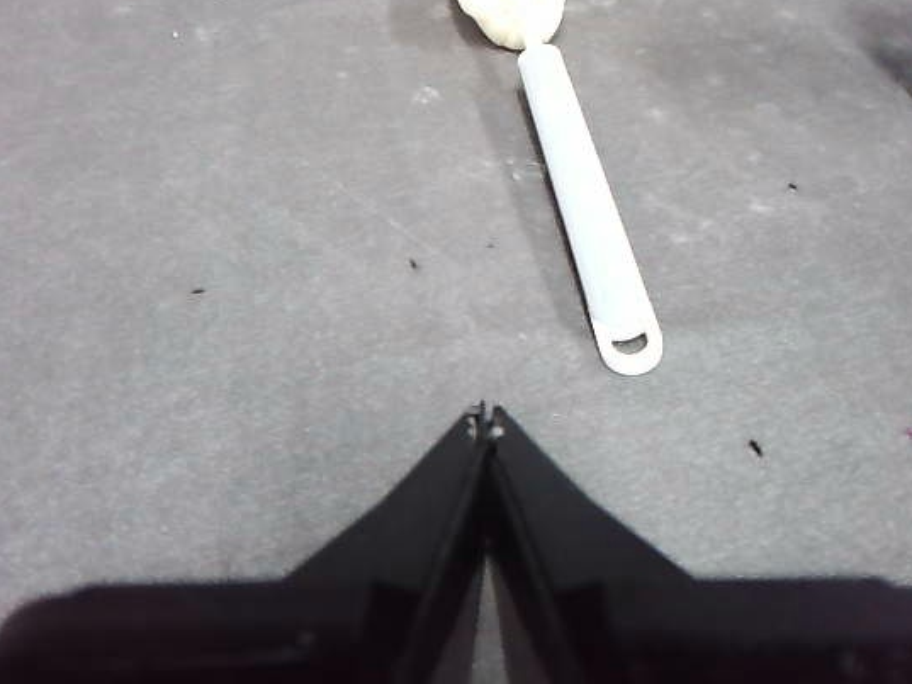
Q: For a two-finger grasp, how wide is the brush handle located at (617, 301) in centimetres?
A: 1.8
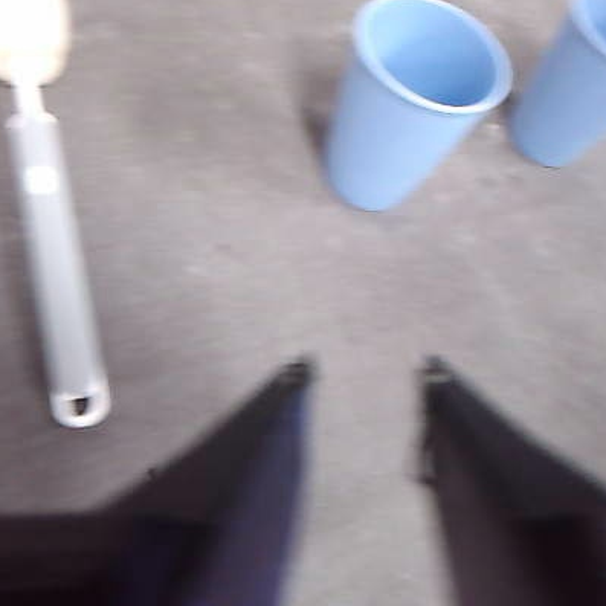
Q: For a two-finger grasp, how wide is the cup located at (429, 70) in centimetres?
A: 7.2
